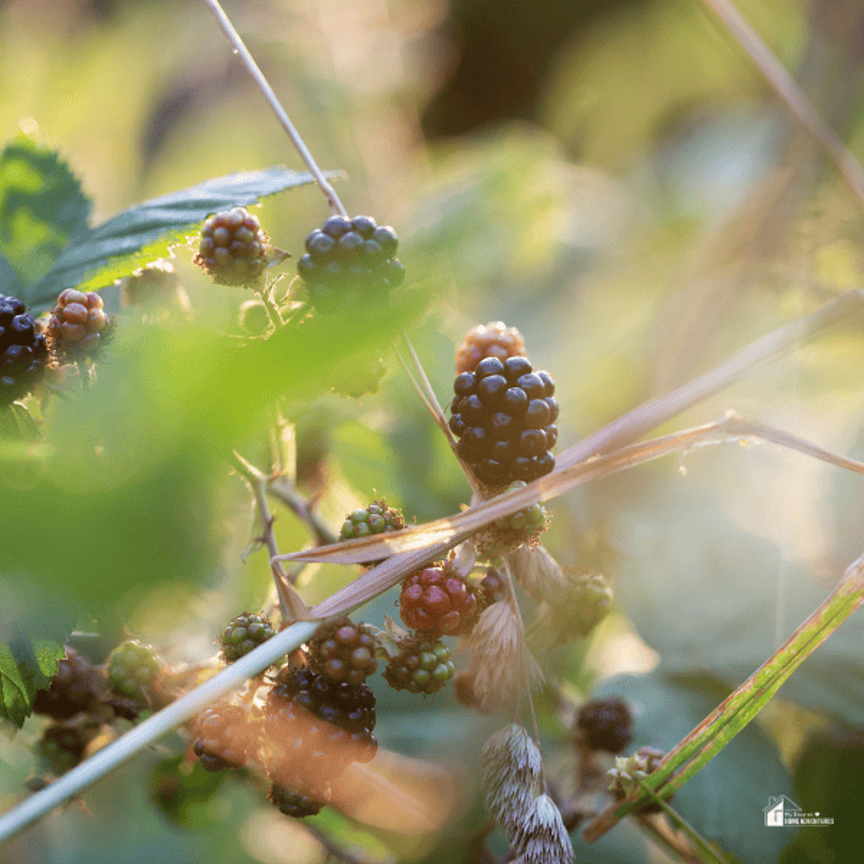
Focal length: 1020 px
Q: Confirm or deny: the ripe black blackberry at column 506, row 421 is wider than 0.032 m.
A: no
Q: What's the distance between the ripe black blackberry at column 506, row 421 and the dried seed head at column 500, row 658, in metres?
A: 0.039 m
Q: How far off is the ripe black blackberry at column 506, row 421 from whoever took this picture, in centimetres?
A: 16.5 cm
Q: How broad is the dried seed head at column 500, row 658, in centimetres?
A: 1.0 cm
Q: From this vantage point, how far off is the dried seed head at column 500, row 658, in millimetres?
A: 166 mm
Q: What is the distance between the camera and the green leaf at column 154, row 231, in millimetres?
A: 185 mm
